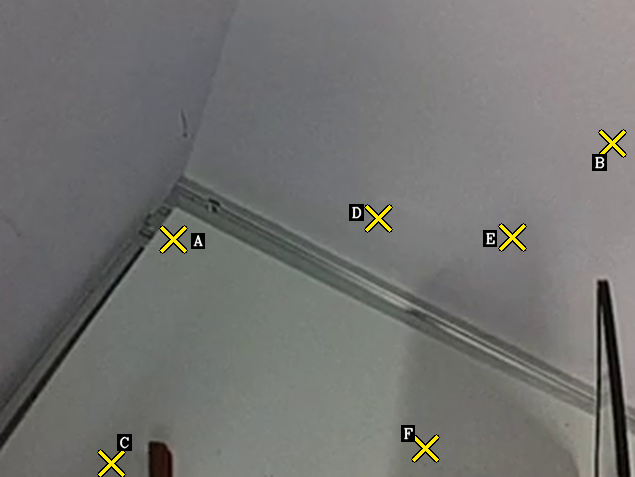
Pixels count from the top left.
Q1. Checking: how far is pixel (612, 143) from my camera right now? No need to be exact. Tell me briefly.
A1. Maybe 19 inches.

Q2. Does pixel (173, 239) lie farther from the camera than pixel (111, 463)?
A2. yep

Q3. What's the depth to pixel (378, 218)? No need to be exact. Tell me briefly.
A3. 24 inches, roughly.

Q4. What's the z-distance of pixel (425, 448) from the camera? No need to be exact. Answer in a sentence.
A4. I'd estimate 20 inches.

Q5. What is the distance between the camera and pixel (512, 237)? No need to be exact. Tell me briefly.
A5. Roughly 22 inches.

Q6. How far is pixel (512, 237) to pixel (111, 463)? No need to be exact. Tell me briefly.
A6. Close to 14 inches.

